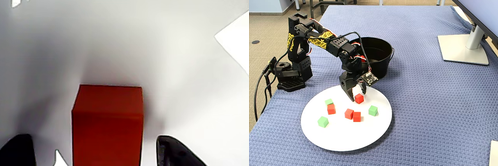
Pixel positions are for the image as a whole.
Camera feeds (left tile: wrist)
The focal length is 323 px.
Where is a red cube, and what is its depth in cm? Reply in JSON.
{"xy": [108, 128], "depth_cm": 8.9}
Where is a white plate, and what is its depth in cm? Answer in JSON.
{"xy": [109, 30], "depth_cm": 9.7}
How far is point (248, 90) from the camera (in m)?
0.103
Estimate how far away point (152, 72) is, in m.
0.101
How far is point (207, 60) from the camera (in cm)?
10.0
